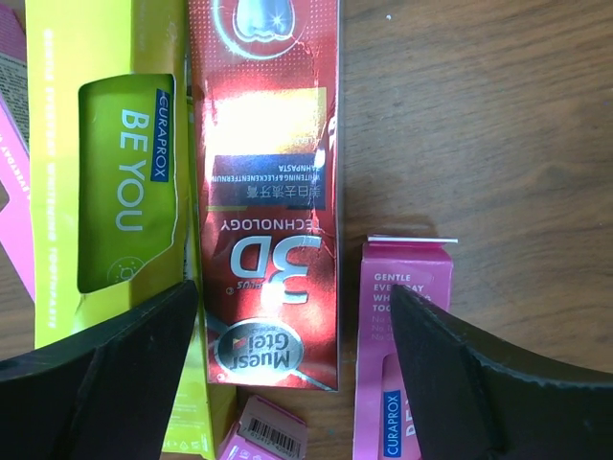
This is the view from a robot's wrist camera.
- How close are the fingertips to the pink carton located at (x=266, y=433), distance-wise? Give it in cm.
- 7.9cm
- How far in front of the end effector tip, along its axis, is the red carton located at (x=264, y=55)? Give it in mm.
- 56mm
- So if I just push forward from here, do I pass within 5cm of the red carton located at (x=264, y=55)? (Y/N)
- N
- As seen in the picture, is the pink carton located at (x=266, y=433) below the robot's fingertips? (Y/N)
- Y
